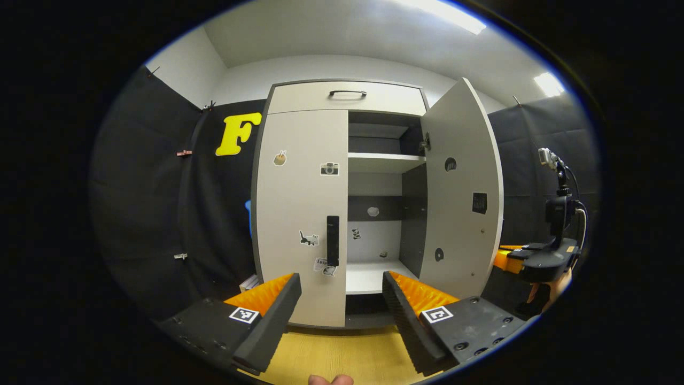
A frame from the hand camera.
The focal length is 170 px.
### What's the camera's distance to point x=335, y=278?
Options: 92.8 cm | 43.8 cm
43.8 cm

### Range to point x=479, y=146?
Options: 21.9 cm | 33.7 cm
21.9 cm

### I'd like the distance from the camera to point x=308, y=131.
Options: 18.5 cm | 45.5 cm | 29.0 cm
45.5 cm

